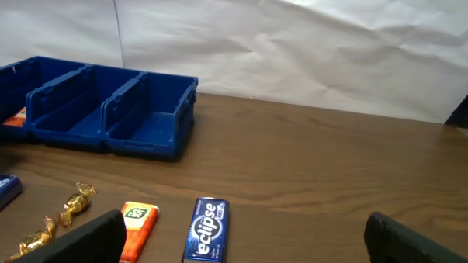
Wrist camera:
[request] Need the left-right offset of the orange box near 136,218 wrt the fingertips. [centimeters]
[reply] That's 4.0 centimeters left.
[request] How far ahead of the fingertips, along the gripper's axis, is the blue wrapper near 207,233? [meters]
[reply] 0.102 meters forward.
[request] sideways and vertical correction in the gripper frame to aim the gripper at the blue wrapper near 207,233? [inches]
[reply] Move the gripper 1.6 inches left and 5.2 inches down.
